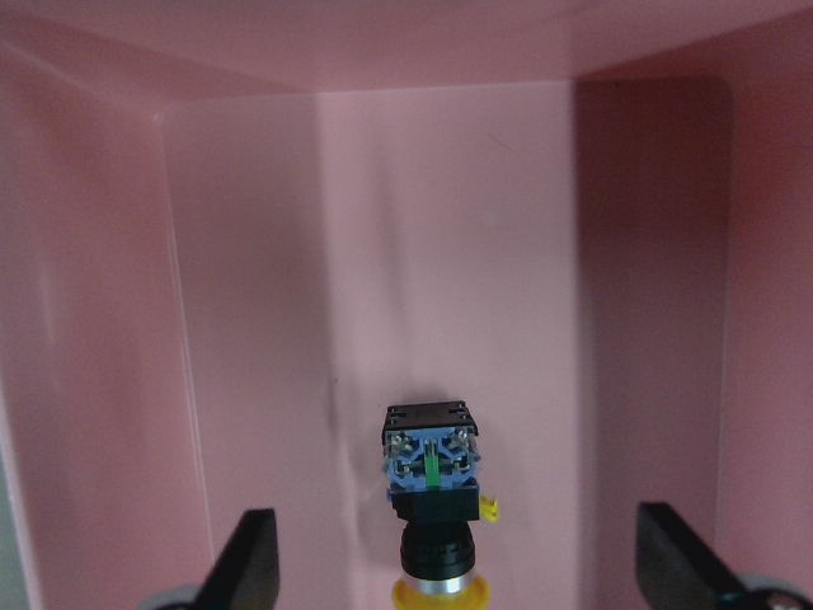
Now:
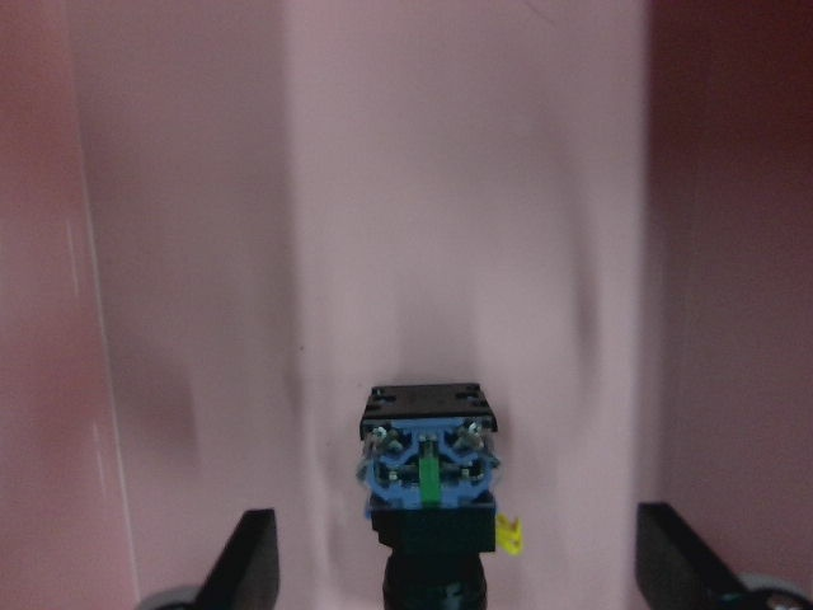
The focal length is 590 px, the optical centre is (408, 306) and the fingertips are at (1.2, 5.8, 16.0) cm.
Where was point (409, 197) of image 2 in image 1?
[411, 271]
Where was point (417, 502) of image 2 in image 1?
[424, 487]
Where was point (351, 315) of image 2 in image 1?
[371, 356]
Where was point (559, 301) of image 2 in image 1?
[520, 341]
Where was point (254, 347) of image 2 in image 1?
[301, 379]
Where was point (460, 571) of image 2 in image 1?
[455, 534]
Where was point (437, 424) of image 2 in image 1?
[436, 432]
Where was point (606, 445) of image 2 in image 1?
[558, 442]
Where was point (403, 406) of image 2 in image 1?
[411, 419]
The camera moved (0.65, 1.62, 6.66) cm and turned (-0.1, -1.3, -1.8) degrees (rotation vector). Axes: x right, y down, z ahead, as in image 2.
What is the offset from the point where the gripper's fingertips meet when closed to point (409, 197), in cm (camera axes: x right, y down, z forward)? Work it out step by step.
Match in image 1: (411, 271)
Lens distortion: small
With the camera's turn undone = (411, 271) rotated by (0.1, 1.3, 1.8) degrees = (426, 270)
Shift in y = 270 - 197 = 73 px
Pixels from centre = 270 - 306 = -36 px
Depth = (focal length × move down - pixels from centre × move ahead) / shift = (590 × 1.62 - (-36) × 6.66) / 73 = (955.8 - (-239.76)) / 73 = 1195.56 / 73 = 16.4 cm
Right of the camera = (x - centre x) × depth / focal length = (409 - 408) × 16.4 / 590 = 0.0 cm
Down from the camera = (y - centre y) × depth / focal length = (197 - 306) × 16.4 / 590 = -3.0 cm
Offset = (right, down, depth) - fingertips = (0.0, -3.0, 16.4) - (1.2, 5.8, 16.0) = (-1.2, -8.8, 0.4) cm
Would the fingertips close on that exact spot? no
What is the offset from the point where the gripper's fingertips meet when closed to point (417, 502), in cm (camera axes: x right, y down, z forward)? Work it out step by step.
Match in image 1: (424, 487)
Lens distortion: small
With the camera's turn undone = (424, 487) rotated by (0.1, 1.3, 1.8) degrees = (432, 487)
Shift in x = 432 - 417 = 15 px
Pixels from centre = 432 - 408 = 24 px
Depth = (focal length × move right - pixels from centre × move ahead) / shift = (590 × 0.65 - 24 × 6.66) / 15 = (383.5 - 159.84) / 15 = 223.66 / 15 = 14.9 cm
Right of the camera = (x - centre x) × depth / focal length = (417 - 408) × 14.9 / 590 = 0.2 cm
Down from the camera = (y - centre y) × depth / focal length = (502 - 306) × 14.9 / 590 = 4.9 cm
Offset = (right, down, depth) - fingertips = (0.2, 4.9, 14.9) - (1.2, 5.8, 16.0) = (-1.0, -0.9, -1.1) cm
Would the fingertips close on that exact spot? yes
